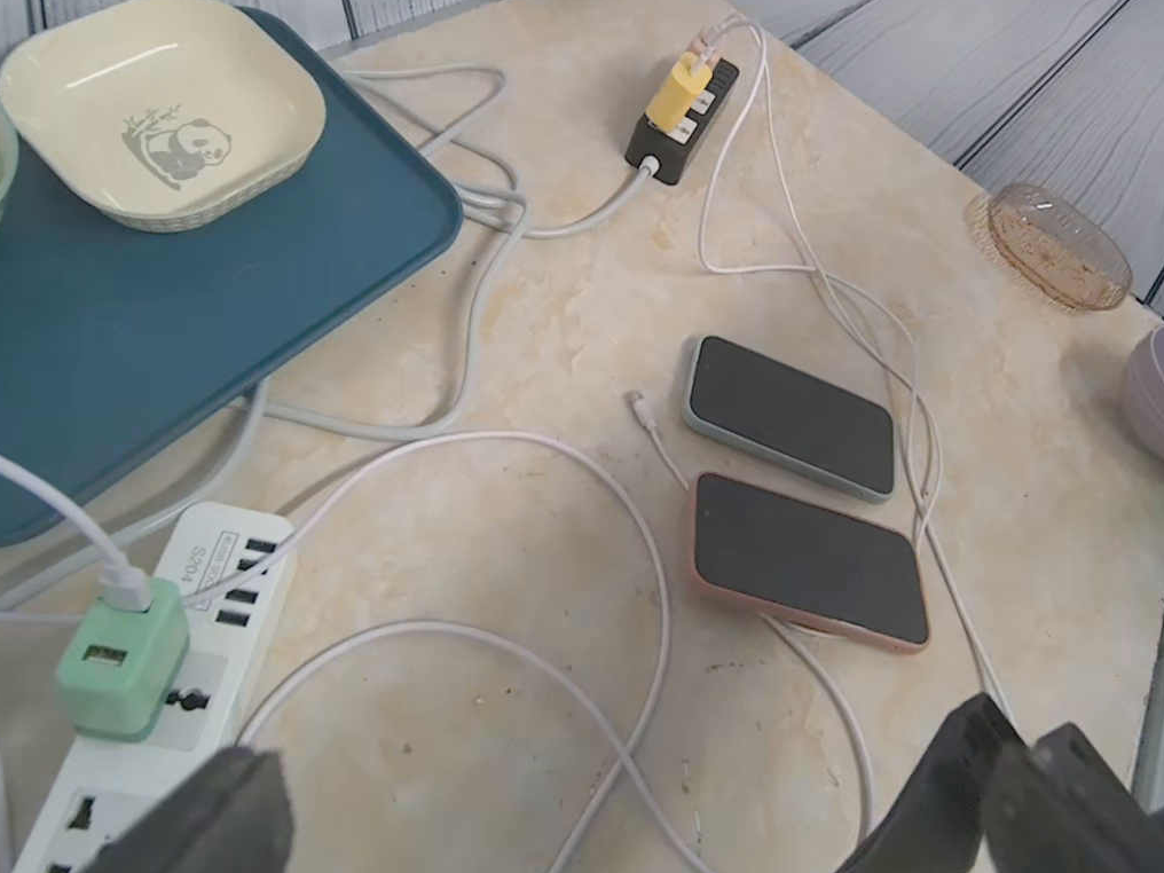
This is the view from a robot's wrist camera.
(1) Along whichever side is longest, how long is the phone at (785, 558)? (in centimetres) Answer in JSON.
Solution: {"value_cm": 14.0}
